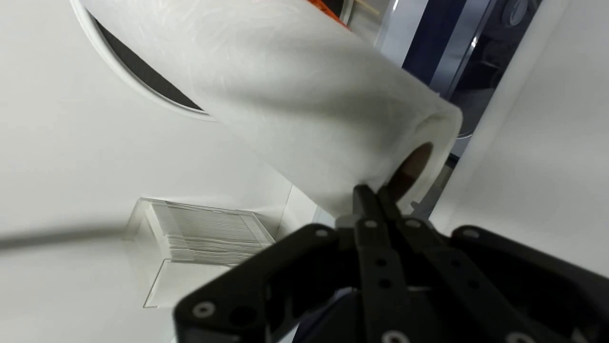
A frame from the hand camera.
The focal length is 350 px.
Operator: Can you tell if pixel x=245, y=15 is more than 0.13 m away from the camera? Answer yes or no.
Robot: Yes.
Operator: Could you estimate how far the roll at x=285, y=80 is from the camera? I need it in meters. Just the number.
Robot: 0.161
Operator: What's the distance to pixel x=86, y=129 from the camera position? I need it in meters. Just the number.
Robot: 0.537
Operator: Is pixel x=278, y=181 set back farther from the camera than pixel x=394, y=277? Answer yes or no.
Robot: Yes.
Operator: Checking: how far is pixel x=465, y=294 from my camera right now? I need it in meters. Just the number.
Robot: 0.084
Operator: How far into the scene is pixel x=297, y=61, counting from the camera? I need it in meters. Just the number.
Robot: 0.159
